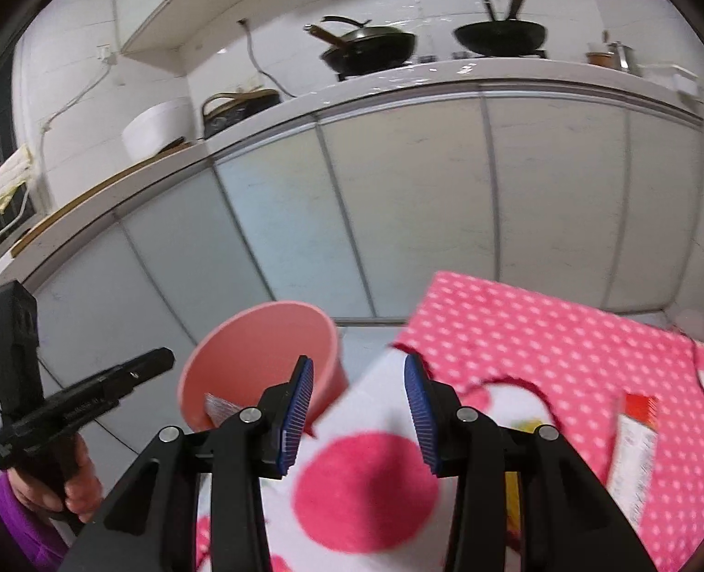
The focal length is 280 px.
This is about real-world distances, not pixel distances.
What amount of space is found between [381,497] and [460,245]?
25.85 inches

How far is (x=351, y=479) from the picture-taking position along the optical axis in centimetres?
18.1

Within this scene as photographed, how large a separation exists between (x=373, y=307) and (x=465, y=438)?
0.868m

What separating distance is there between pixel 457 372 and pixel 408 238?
54.9 centimetres

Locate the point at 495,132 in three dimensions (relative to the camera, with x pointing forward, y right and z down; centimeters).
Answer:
(50.3, 31.8, -34.3)

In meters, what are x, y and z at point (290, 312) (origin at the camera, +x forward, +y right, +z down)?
(0.396, -0.088, 0.038)

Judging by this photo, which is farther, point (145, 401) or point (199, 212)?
point (199, 212)

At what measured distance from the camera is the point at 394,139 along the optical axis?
589 mm

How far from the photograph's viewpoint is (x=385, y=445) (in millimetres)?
200

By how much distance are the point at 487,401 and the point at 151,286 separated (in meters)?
0.728

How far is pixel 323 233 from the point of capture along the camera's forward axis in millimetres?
813

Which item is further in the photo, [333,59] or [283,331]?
[333,59]

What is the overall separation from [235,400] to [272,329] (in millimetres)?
130

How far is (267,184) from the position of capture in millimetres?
760

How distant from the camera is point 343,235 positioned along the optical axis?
0.795m

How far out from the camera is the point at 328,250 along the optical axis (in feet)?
2.774

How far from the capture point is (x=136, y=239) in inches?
21.05

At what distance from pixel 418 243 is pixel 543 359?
559 mm

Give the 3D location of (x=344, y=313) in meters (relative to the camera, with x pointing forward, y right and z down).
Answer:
(0.992, -0.027, 0.097)

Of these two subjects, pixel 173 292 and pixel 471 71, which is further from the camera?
pixel 173 292

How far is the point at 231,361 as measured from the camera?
39.4 centimetres

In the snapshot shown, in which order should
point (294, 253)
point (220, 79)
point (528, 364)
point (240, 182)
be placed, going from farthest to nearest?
point (220, 79)
point (294, 253)
point (240, 182)
point (528, 364)

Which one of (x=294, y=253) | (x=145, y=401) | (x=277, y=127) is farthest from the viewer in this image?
(x=294, y=253)
